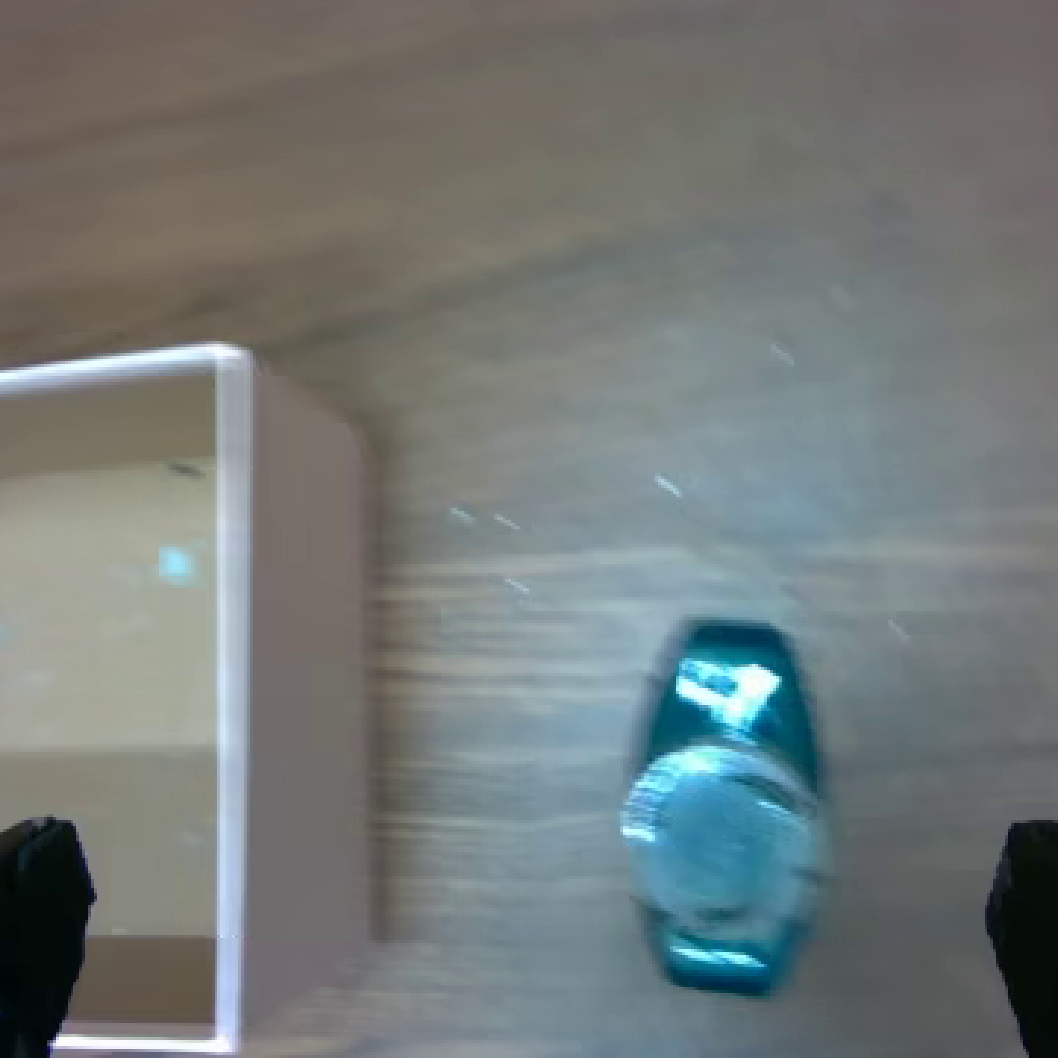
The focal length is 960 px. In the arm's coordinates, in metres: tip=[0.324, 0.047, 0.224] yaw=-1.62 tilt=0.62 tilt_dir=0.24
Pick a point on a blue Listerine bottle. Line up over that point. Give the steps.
Blue Listerine bottle: at (721, 821)
Where the gripper would land: (667, 740)
Offset right in the image ≈ 0.019 m
Offset up in the image ≈ -0.003 m
Image right, in the arm's axes = (cos(yaw), sin(yaw)) = (cos(-1.62), sin(-1.62)) = (-0.049, -0.999)
Image up, in the arm's axes = (-sin(yaw), cos(yaw)) = (0.999, -0.049)
Move = offset right * image right + offset up * image up = 0.019 * (-0.049, -0.999) + (-0.003) * (0.999, -0.049) = (-0.004, -0.019) m
Goal = tip + move = (0.324, 0.047) + (-0.004, -0.019) = (0.320, 0.028) m
Distance to move = sqrt((-0.004)^2 + (-0.019)^2) = 0.019 m
Lined up to begin with (within 0.02 m)? 0.019 < 0.02, so yes
